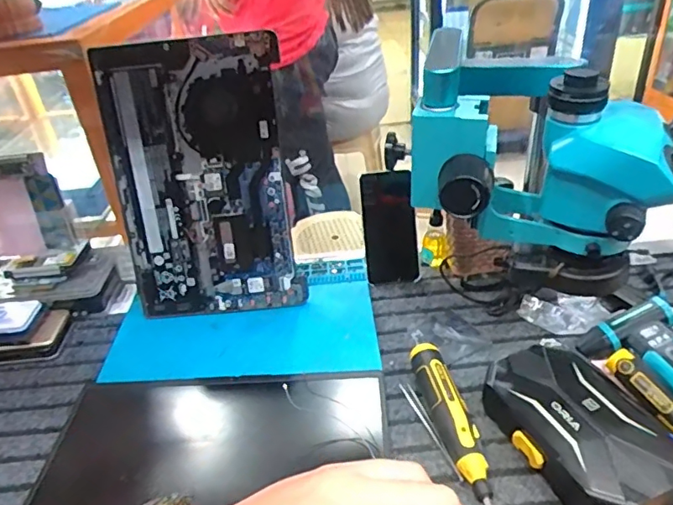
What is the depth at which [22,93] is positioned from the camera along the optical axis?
49.49 inches

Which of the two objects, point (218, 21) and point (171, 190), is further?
point (218, 21)

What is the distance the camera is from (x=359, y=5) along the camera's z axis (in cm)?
209.1

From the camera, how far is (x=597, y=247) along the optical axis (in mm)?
512

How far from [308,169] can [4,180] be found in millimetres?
1125

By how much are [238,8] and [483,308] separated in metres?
1.174

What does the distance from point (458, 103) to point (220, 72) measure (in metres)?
0.312

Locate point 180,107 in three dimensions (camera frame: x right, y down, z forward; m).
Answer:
(-0.198, -0.184, 0.678)

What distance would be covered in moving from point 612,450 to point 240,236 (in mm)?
494

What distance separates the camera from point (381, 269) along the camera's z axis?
0.779 m

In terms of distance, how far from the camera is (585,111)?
19.24 inches

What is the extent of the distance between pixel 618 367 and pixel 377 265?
1.099 feet

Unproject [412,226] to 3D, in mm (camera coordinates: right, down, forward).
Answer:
(111, -39, 779)

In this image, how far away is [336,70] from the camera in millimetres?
1849

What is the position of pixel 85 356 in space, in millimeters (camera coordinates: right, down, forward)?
(-333, 138, 706)

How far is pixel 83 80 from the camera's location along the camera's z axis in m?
0.666

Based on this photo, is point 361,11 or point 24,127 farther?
point 361,11

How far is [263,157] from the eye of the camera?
0.691 m

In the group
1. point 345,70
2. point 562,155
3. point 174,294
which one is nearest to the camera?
point 562,155

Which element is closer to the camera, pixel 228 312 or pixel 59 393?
pixel 59 393

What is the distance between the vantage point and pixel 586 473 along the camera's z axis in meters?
0.460

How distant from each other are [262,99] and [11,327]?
0.446m

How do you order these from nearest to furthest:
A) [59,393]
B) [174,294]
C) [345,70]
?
[59,393], [174,294], [345,70]
